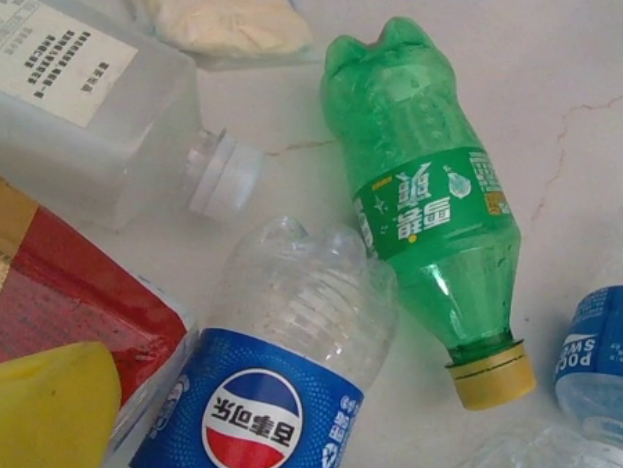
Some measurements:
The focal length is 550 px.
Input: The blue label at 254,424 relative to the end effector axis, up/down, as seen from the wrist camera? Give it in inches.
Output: Down: 2.0in
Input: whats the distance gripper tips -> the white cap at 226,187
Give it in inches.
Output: 4.3in
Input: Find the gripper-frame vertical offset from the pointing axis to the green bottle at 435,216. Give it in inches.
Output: Down: 1.2in
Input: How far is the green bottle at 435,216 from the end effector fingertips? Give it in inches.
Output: 4.3in
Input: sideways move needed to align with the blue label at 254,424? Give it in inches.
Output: Left: 1.4in
